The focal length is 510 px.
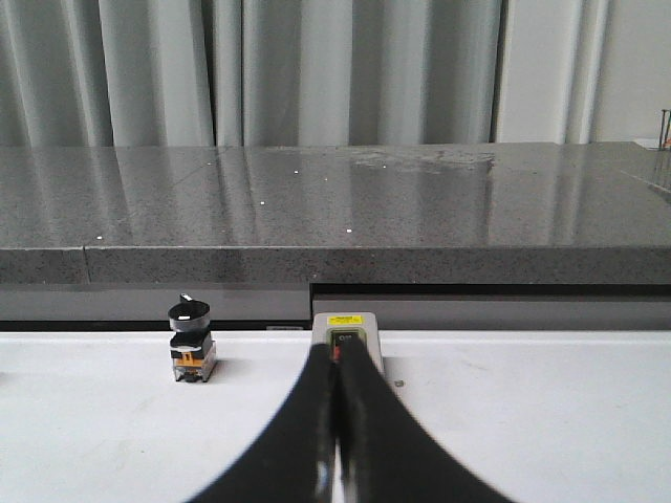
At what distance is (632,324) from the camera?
1.752ft

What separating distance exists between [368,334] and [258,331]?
0.503 feet

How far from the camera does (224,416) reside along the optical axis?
1.365 feet

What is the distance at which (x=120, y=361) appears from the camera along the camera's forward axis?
0.496 metres

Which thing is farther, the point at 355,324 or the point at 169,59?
the point at 169,59

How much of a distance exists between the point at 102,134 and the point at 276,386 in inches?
35.04

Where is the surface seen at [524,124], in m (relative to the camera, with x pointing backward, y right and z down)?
(-1.082, 0.401, -0.240)

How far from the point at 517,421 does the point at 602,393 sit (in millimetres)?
90

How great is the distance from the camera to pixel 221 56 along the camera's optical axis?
1.042 m

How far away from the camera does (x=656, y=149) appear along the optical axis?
1.003 metres

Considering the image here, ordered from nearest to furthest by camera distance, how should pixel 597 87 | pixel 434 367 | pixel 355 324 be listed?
1. pixel 355 324
2. pixel 434 367
3. pixel 597 87

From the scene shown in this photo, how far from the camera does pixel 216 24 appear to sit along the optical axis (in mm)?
1024

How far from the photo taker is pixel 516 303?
533 mm

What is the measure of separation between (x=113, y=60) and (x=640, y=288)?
1011 millimetres

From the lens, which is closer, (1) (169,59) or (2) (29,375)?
(2) (29,375)

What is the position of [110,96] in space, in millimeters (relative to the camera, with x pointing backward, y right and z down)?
(-1083, -461, -297)

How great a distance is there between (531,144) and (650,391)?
2.411ft

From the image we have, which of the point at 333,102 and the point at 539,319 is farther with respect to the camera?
the point at 333,102

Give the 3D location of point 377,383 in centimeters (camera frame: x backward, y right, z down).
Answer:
(-9.2, 0.8, 2.6)

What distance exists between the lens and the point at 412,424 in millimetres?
79

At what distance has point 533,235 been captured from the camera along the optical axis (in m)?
0.531

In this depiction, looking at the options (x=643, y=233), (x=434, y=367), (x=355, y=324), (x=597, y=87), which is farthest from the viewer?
(x=597, y=87)

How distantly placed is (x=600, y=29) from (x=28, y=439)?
3.591 feet
